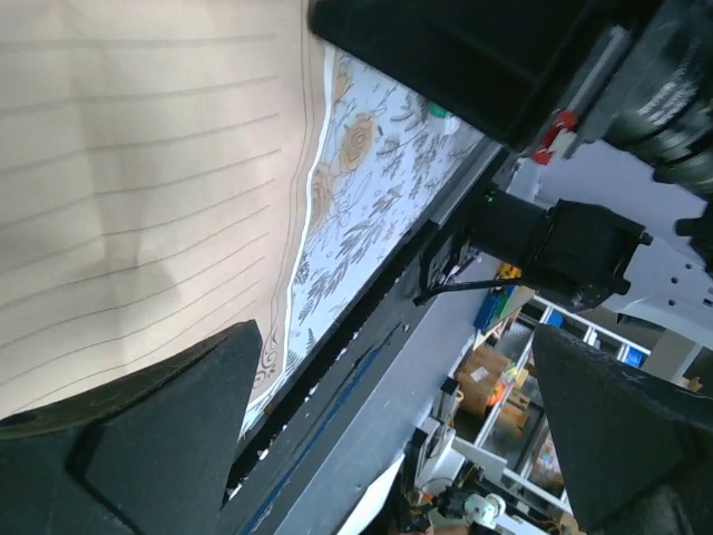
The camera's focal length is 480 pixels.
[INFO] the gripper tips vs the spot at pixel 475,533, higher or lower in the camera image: Higher.
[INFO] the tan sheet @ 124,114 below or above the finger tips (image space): Above.
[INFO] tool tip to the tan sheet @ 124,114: 9.5 cm.
